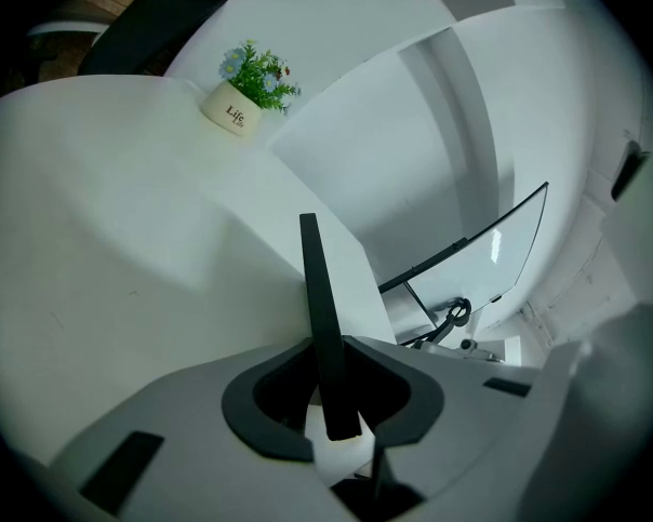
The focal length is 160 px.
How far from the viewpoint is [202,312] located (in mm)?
103

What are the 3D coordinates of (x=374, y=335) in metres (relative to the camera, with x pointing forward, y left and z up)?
(0.318, -0.100, -0.157)

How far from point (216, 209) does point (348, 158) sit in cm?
58.0

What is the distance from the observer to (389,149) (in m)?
0.559

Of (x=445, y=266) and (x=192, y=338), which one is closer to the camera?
(x=192, y=338)

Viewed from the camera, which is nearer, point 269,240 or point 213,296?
point 213,296

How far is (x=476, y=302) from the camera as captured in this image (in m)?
1.048

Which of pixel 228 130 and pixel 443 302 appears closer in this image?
pixel 228 130

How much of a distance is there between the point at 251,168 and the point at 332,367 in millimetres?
334

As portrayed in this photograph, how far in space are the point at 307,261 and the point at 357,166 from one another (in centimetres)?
63.6

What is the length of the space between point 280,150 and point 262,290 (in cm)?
50.8

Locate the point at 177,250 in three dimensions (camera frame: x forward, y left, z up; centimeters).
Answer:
(10.7, 12.2, 0.9)

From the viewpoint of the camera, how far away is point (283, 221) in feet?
0.893

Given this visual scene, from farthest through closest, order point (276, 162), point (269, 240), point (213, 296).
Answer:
point (276, 162) → point (269, 240) → point (213, 296)

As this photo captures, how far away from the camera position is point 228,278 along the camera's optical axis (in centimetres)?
13.7

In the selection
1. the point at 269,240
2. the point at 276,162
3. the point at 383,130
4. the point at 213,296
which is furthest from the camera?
the point at 383,130

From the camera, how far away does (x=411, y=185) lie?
673 mm

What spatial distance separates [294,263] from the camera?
0.769 feet

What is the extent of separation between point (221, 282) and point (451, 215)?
3.598 feet

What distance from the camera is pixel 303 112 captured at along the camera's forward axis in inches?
16.39

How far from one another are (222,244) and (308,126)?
547mm

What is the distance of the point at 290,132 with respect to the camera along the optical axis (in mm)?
428

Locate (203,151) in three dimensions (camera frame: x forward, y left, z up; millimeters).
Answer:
(177, 178, 158)
